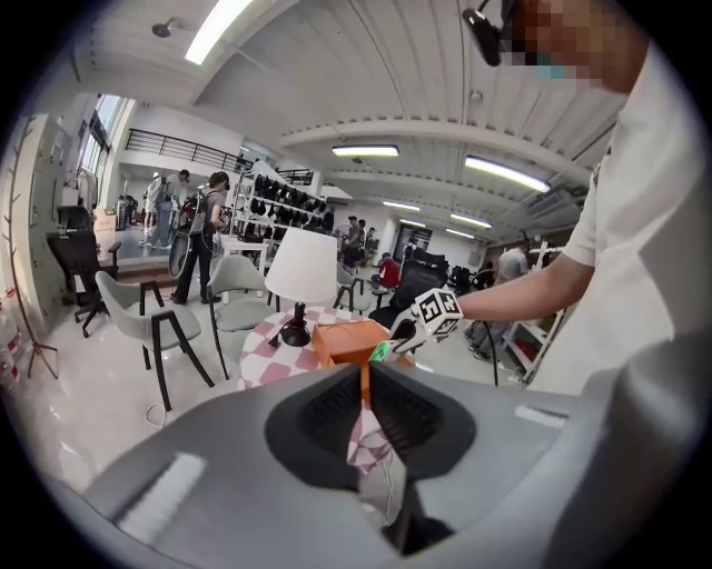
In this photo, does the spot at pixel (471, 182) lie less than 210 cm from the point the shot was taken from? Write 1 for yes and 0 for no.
0
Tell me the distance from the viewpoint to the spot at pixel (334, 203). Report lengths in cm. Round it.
The camera is 523 cm from the spot at pixel (334, 203).
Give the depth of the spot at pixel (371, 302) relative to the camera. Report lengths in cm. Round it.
Depth: 191 cm.
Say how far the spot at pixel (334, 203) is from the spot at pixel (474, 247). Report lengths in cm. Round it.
Close to 453 cm.
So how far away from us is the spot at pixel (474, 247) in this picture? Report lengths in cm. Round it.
The depth is 414 cm.
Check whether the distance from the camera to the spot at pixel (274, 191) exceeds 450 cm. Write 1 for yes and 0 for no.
0
